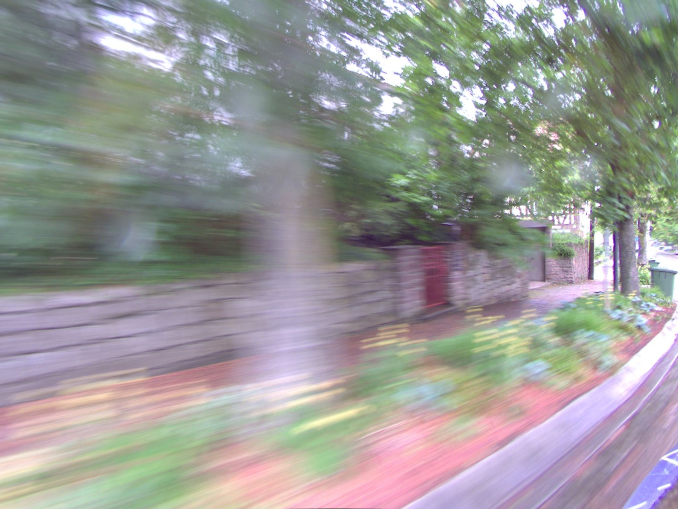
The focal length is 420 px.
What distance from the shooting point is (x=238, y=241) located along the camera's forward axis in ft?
21.4

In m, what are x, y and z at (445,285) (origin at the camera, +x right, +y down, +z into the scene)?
(2.53, 0.70, 9.99)

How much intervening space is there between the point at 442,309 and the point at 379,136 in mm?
7342

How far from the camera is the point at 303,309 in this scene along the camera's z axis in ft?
21.7

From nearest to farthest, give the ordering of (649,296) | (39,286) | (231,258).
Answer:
(39,286), (231,258), (649,296)

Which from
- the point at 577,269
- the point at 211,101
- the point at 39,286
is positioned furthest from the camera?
the point at 577,269

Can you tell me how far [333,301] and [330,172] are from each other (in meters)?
2.04

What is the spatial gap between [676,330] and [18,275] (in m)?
9.93

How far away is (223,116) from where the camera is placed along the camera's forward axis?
187 centimetres

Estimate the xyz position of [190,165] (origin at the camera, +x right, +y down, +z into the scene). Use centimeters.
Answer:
(-54, -31, 154)

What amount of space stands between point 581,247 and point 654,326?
14474mm

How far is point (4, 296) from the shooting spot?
395 cm

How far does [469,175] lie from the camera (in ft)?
32.7

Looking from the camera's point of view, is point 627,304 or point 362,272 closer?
point 362,272

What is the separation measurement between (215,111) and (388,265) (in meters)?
6.90

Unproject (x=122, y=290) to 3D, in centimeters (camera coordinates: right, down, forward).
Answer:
(-242, 38, 471)

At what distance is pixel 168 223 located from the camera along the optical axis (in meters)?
4.83

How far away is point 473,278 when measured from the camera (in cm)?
1071

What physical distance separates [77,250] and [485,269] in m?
9.35

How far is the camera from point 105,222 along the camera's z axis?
616 centimetres

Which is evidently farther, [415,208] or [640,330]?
[415,208]

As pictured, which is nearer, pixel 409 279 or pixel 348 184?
pixel 348 184

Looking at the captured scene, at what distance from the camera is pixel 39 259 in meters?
4.22
